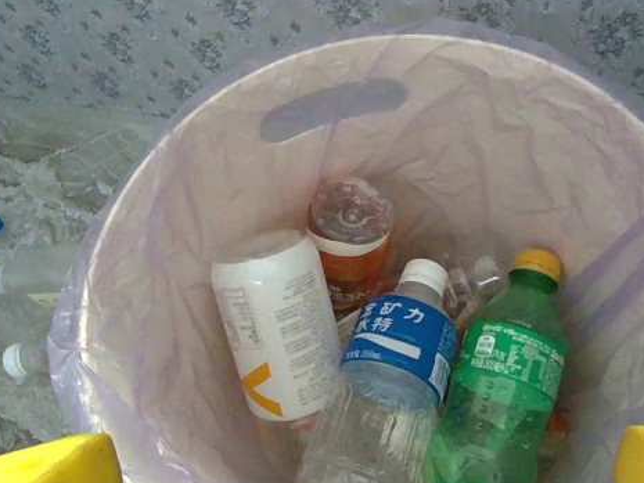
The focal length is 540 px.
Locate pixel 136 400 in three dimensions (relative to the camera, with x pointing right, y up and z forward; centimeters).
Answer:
(-7.4, -6.4, 22.2)

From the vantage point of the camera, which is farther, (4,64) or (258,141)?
(4,64)

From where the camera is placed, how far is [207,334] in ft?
1.10

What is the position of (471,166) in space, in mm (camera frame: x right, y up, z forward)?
(96, 48, 342)

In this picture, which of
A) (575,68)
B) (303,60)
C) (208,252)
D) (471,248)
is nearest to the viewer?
(575,68)

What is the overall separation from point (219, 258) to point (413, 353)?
0.13m

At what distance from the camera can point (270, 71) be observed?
0.942ft

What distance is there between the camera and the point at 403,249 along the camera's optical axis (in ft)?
1.38

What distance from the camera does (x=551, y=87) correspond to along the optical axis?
0.26 m

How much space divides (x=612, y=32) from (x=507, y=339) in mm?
298

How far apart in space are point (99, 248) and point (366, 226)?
6.52 inches

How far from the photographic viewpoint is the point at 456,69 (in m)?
0.28

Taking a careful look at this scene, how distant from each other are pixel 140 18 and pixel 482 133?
17.18 inches

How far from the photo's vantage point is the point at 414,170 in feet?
1.19

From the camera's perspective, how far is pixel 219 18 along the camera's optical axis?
559 millimetres

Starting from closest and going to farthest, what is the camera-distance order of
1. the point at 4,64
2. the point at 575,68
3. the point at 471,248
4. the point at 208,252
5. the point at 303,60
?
the point at 575,68 < the point at 303,60 < the point at 208,252 < the point at 471,248 < the point at 4,64

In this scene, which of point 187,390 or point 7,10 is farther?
point 7,10

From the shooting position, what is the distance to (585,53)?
0.46 meters

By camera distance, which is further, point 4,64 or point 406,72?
point 4,64

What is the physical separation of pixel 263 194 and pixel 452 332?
5.63 inches

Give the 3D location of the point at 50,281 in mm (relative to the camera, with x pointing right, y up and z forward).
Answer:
(-273, -41, 564)

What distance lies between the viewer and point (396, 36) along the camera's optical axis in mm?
281

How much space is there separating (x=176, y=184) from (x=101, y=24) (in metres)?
0.43
